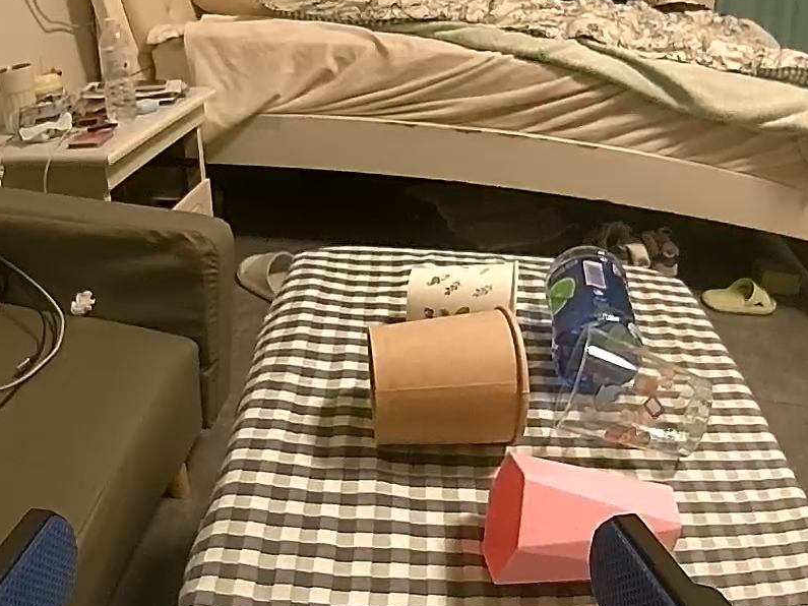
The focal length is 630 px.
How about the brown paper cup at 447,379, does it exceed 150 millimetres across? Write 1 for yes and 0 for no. 0
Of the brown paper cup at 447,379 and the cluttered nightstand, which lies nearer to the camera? brown paper cup
